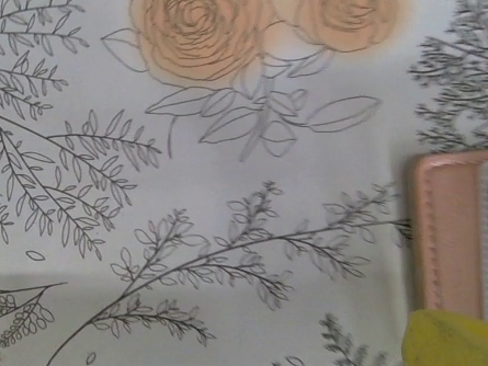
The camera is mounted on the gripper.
Looking down the gripper's axis, the fingertips are behind the wallet by 3 cm.
The horizontal offset in the image from the tool tip to the wallet is 8 cm right.
